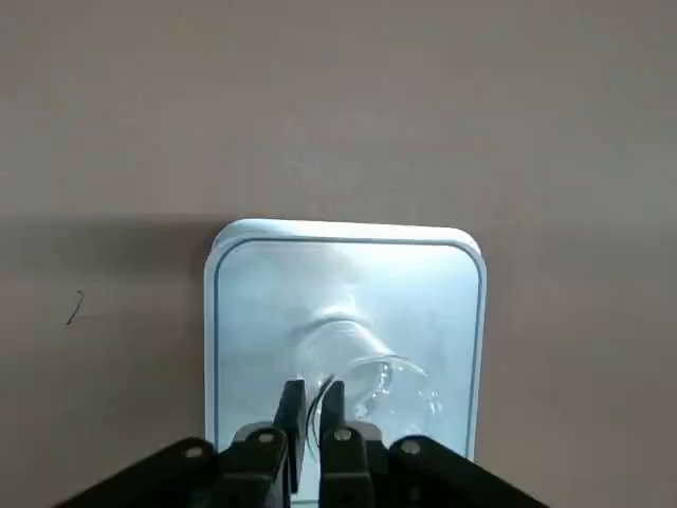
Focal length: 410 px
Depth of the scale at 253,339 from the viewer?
It's roughly 7.9 inches from the lens.
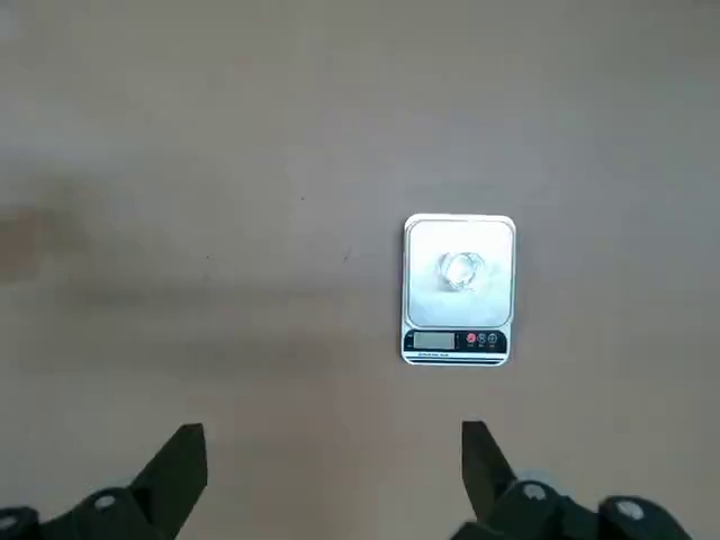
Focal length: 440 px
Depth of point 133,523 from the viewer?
It's roughly 3.2 inches from the lens.
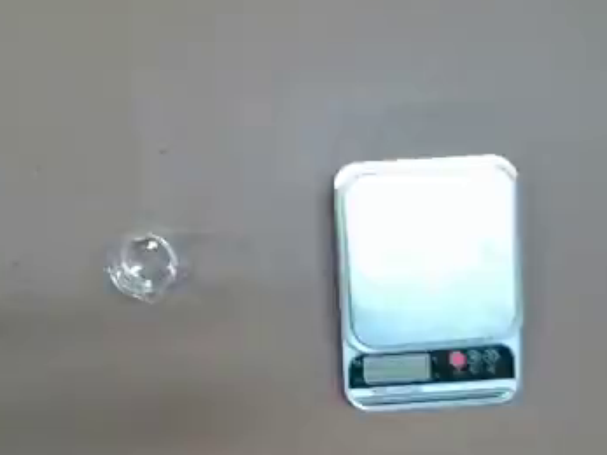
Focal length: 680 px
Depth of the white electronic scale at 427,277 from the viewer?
It's roughly 21.3 inches from the lens.
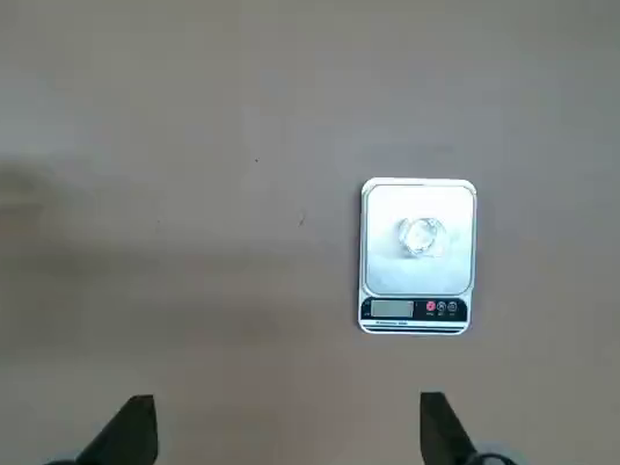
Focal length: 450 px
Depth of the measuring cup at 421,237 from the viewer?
It's roughly 22.0 inches from the lens.
